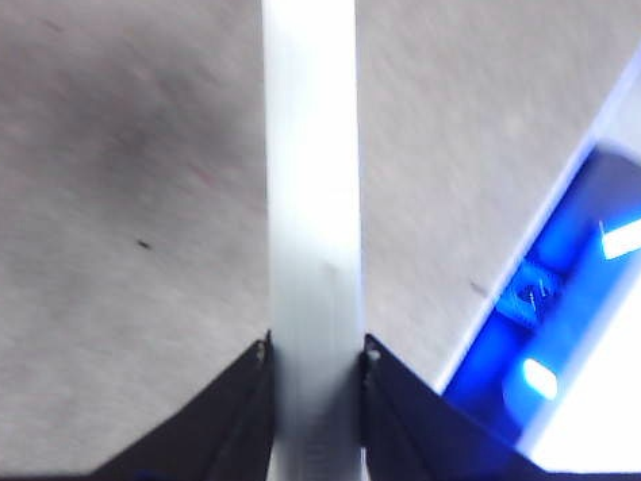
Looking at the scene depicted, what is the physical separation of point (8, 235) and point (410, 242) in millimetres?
194

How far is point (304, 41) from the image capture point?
11.1 cm

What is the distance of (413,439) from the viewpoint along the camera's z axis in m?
0.088

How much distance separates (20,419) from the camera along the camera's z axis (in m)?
0.291

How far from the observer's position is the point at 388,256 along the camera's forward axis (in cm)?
28.7

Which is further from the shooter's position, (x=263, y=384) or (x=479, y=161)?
(x=479, y=161)

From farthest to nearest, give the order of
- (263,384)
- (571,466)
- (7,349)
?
(7,349) → (571,466) → (263,384)

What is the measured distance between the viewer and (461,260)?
0.284 metres

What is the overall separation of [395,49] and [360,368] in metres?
0.212

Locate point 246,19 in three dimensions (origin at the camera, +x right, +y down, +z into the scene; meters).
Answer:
(-0.036, -0.108, 0.299)

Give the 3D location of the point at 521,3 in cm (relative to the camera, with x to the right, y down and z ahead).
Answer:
(9.5, -11.3, 29.2)

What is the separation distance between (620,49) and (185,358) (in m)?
0.249

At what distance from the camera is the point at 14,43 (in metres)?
0.306

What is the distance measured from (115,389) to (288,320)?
0.205 metres

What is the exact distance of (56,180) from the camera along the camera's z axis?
0.299m

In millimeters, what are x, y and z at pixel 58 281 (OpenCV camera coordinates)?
(-125, 20, 295)

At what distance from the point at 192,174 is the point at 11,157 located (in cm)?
9.1

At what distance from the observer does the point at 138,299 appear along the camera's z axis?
0.292 m

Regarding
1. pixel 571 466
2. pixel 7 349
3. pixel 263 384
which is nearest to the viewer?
pixel 263 384

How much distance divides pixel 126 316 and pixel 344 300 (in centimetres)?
20.4

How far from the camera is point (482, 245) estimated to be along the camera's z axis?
0.284 metres

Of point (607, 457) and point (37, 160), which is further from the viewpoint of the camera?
point (37, 160)
